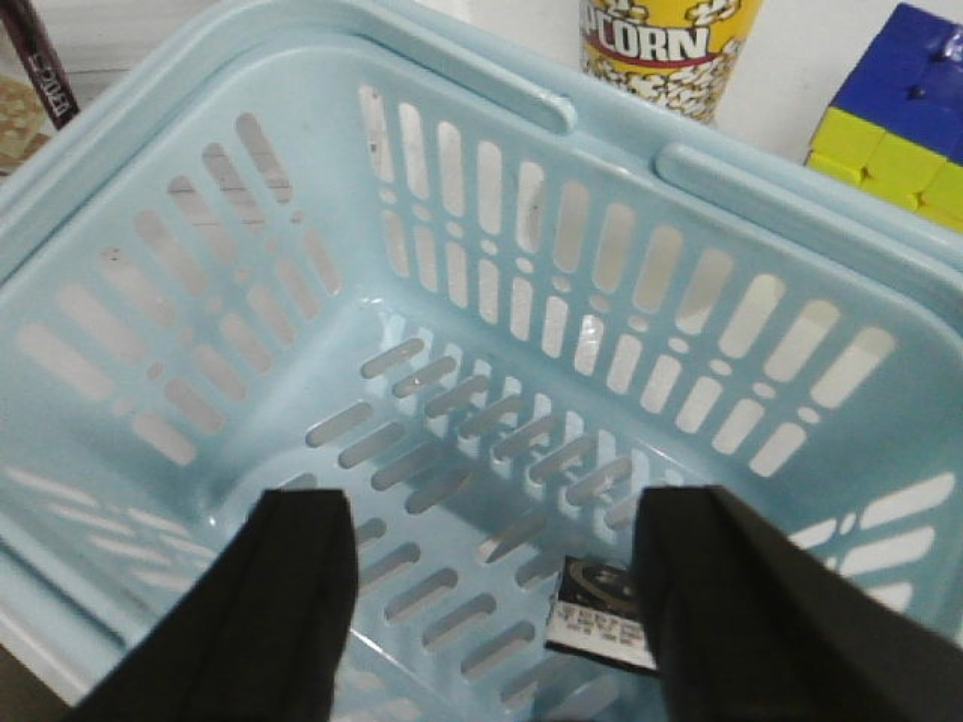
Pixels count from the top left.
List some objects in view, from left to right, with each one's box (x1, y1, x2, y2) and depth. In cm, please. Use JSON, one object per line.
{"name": "light blue plastic basket", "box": [0, 0, 963, 722], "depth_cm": 38.7}
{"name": "popcorn cup", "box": [581, 0, 761, 122], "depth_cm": 39.5}
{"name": "blue and yellow cube", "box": [807, 3, 963, 232], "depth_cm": 35.7}

